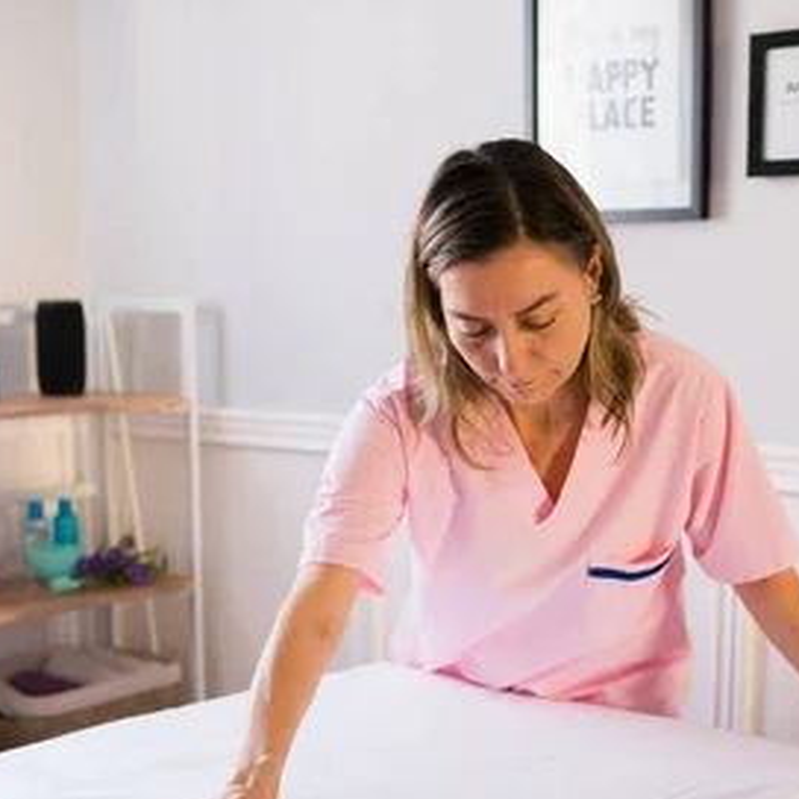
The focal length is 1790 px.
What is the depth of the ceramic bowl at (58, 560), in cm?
308.6
